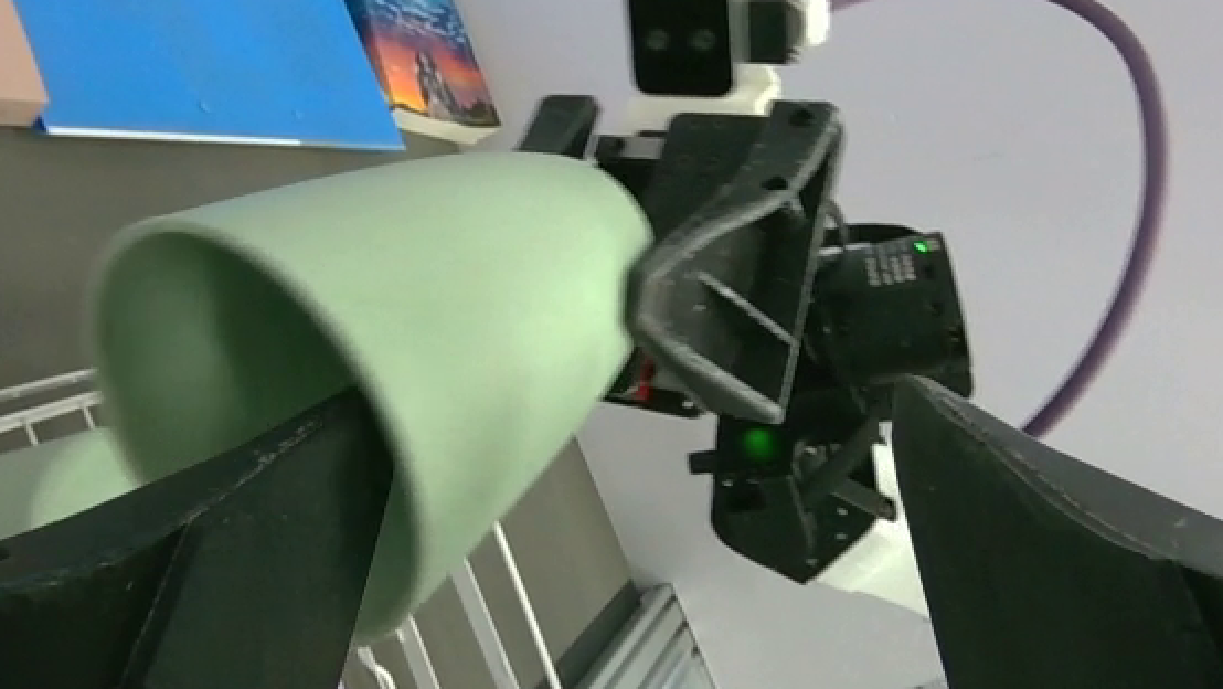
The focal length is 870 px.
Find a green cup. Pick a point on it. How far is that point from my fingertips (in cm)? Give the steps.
Where the fingertips would meet: pixel (639, 397), depth ≈ 14.9 cm
Green cup: pixel (453, 285), depth ≈ 13.9 cm
Ahead = object depth − fingertip depth = 13.9 − 14.9 = -1.0 cm
Right of the fingertips ≈ -3.0 cm
Down from the fingertips ≈ -1.9 cm
Straight-line distance = √(ahead² + right² + down²) = √((-1.0)² + (-3.0)² + (-1.9)²) = 3.7 cm
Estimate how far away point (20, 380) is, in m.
0.420
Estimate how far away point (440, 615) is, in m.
0.602
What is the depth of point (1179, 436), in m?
0.714
